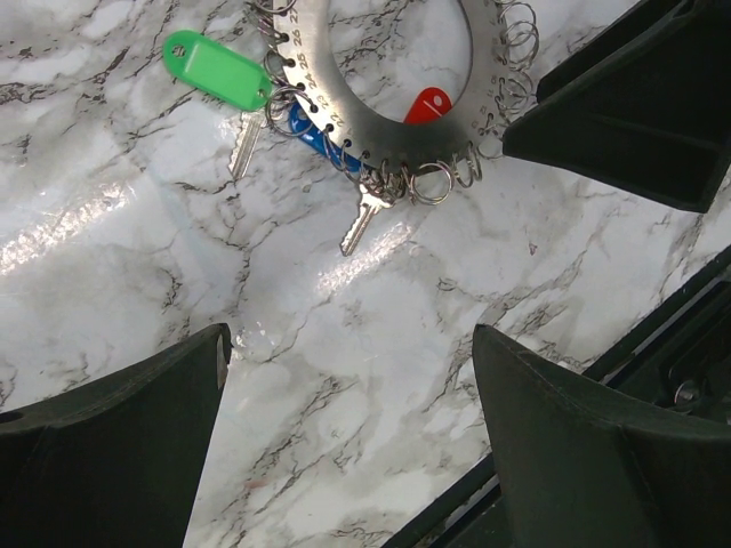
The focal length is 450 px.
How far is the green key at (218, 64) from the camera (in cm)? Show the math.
Physical size ≈ 2.2 cm
Opposite edges: (205, 91), (227, 48)
Size in pixels = sqrt((227 - 205)^2 + (91 - 48)^2) = 48 px
Distance from the camera = focal length * physical size / size in pixels = 450 * 2.2 / 48 = 20.6 cm
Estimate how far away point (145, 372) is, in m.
0.100
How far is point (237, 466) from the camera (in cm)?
23.8
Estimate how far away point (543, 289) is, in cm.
30.3
